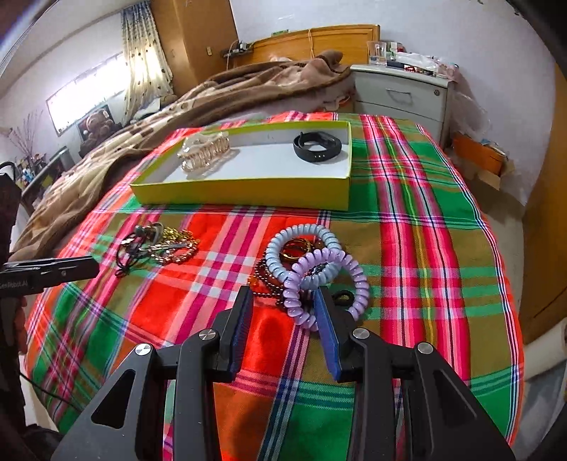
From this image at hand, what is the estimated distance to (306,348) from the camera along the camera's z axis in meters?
0.115

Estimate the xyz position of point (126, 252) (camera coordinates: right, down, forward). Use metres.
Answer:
(-0.172, 0.016, 0.197)

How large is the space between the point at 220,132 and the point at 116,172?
0.387 m

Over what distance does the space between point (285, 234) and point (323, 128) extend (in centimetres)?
19.3

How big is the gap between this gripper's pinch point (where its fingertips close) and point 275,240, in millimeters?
43

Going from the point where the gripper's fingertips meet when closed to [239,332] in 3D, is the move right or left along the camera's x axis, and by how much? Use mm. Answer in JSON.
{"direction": "left", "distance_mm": 19}

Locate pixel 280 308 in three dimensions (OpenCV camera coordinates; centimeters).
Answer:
(-0.1, 4.6, 13.7)

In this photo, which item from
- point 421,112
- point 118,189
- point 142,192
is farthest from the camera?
point 421,112

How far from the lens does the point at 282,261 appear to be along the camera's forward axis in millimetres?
155

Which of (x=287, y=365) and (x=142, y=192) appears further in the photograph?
(x=142, y=192)

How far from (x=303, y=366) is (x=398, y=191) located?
0.584ft

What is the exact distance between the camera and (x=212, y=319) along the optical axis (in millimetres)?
137

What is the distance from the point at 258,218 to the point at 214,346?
0.136 m

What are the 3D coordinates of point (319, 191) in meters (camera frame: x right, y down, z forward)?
(0.031, -0.038, 0.176)

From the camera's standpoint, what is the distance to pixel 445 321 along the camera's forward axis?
10.5cm

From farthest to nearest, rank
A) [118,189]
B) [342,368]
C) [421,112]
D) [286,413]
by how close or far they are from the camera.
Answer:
[421,112], [118,189], [286,413], [342,368]

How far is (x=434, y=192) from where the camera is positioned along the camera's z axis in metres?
0.183

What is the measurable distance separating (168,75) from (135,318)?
109.47 inches

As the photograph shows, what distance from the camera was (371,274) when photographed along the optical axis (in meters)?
0.141

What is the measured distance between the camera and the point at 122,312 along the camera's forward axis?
0.475 feet

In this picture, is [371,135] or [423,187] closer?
[423,187]

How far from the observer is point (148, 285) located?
16.3cm

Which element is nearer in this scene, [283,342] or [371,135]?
[283,342]

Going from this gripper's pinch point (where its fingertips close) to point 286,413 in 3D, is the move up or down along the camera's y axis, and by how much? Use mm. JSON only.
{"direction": "down", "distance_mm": 56}

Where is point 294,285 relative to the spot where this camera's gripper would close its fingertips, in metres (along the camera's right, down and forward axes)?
(0.006, -0.009, -0.008)

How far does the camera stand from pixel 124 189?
320 mm

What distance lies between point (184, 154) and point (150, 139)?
43.0cm
